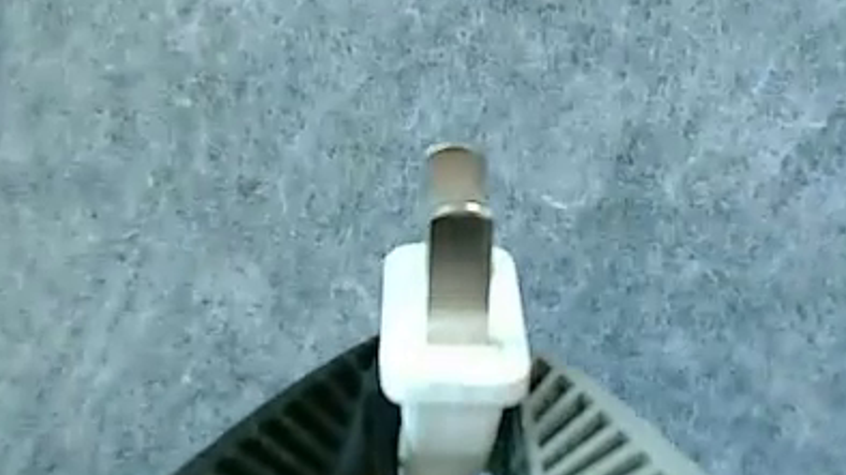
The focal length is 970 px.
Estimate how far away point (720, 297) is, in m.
0.187
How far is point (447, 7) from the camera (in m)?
0.202
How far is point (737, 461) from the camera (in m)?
0.184
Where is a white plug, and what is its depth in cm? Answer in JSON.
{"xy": [451, 344], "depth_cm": 10.7}
